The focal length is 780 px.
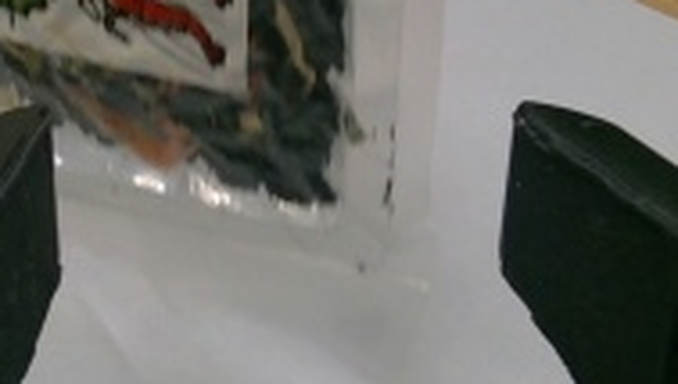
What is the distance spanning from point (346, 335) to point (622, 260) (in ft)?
0.621

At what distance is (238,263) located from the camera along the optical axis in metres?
0.291

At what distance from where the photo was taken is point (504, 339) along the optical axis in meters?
0.281

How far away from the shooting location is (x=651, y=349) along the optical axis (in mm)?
88

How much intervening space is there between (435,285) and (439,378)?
38mm

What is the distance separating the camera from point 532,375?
271 millimetres

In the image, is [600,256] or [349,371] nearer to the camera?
[600,256]

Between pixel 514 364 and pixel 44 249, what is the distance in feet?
0.661

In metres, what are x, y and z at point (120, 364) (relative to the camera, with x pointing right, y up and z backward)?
(-0.071, -0.056, -0.253)

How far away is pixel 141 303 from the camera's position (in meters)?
0.272

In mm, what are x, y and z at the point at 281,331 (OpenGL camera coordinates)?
(-20, -47, -270)

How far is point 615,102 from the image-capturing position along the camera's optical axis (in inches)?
15.37

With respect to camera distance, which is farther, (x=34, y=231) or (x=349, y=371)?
(x=349, y=371)

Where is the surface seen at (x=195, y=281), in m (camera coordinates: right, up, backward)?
(-0.052, -0.032, -0.282)

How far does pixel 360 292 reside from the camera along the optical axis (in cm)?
28.7

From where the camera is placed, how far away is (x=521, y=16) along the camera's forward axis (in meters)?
0.443

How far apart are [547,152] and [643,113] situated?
307mm

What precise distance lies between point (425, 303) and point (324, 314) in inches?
1.42

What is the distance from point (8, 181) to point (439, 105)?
0.305m

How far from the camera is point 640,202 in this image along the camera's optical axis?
8.7cm

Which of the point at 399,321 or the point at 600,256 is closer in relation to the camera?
the point at 600,256
